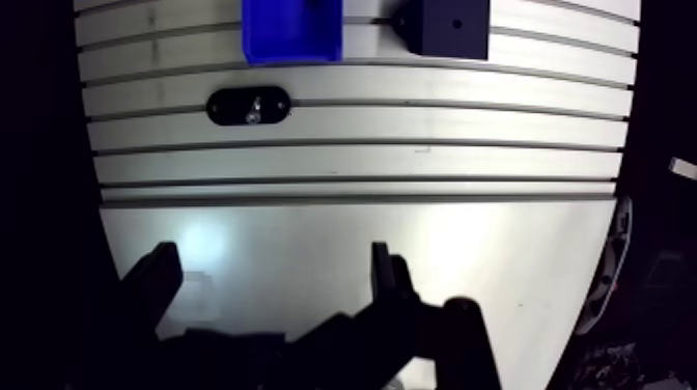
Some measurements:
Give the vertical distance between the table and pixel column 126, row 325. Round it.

It's 40 centimetres up.

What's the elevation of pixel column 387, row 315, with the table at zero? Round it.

It's 39 centimetres up.

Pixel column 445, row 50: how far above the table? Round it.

It's 7 centimetres up.

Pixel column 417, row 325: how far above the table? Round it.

It's 39 centimetres up.

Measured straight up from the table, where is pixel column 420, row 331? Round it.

Its height is 39 centimetres.

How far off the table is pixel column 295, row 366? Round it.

It's 42 centimetres up.

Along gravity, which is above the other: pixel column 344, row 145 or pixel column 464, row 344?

It's pixel column 464, row 344.

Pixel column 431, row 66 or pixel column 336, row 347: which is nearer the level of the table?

Pixel column 431, row 66 is lower.

